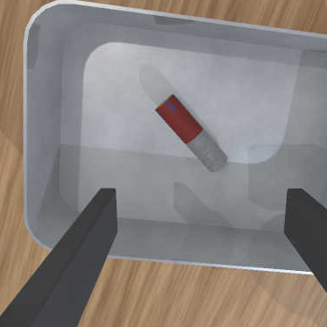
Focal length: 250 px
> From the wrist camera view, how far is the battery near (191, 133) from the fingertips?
74mm.
